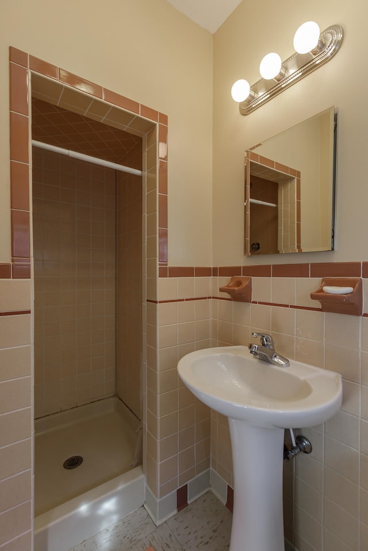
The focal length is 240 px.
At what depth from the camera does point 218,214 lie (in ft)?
4.63

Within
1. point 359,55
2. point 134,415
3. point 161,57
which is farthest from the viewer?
point 134,415

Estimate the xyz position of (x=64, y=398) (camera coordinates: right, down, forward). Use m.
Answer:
(-1.05, 1.07, 2.07)

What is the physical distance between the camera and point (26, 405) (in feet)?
3.05

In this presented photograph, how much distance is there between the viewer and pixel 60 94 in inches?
40.1

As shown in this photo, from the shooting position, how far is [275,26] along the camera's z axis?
3.54 feet

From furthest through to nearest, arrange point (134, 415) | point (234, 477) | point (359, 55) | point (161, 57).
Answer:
point (134, 415), point (161, 57), point (234, 477), point (359, 55)

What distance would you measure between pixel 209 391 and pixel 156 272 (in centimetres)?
66

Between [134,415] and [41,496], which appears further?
[134,415]

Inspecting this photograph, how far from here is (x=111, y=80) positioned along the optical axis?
3.56 ft

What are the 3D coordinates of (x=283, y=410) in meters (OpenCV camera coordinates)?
(0.27, 0.36, 0.64)

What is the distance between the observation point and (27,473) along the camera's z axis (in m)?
0.93

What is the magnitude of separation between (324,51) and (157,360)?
1.49m

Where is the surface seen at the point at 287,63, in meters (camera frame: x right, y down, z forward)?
(0.43, -0.89, 1.00)

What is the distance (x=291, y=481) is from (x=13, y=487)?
1.13 meters

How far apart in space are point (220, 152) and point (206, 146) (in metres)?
0.10

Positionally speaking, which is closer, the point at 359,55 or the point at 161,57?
the point at 359,55

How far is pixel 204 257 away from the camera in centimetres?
143

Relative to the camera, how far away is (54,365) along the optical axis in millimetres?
2051

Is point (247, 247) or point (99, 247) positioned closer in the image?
point (247, 247)

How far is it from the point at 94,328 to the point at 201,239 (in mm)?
1445

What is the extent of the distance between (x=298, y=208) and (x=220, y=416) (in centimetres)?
121

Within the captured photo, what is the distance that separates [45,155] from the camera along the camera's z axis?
1.99m
